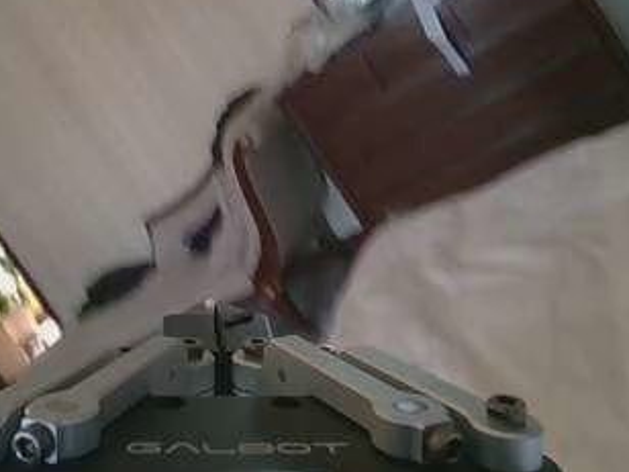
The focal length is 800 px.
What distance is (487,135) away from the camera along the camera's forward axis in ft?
10.20

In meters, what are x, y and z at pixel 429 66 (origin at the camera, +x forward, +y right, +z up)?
(3.045, 0.423, 0.634)

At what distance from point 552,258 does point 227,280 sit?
2.21 metres

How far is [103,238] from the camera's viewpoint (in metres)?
4.36

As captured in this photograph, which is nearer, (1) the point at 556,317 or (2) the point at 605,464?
(2) the point at 605,464

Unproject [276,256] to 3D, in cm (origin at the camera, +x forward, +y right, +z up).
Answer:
(324.5, -15.7, -8.0)

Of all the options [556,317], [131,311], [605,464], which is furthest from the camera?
[131,311]

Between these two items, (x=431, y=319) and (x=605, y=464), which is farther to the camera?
(x=431, y=319)

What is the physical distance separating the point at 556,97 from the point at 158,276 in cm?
208.2

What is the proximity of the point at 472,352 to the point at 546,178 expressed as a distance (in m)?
0.51

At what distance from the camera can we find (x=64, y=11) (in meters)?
3.83

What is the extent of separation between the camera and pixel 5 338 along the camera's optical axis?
5.46 meters

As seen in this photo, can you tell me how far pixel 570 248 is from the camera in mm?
1266

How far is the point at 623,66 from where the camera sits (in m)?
2.90

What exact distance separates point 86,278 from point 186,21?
1.66 meters

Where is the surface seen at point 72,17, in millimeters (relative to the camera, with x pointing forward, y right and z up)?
(3826, -1212, 1098)

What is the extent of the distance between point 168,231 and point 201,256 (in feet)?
1.01

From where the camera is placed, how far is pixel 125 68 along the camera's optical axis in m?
3.88

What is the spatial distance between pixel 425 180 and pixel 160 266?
1593 millimetres

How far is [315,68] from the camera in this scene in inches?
125.55

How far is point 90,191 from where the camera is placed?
4.25m

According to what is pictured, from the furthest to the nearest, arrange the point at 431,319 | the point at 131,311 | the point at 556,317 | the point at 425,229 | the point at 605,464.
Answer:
the point at 131,311 > the point at 425,229 > the point at 431,319 > the point at 556,317 > the point at 605,464

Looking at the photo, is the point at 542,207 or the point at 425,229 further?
the point at 425,229
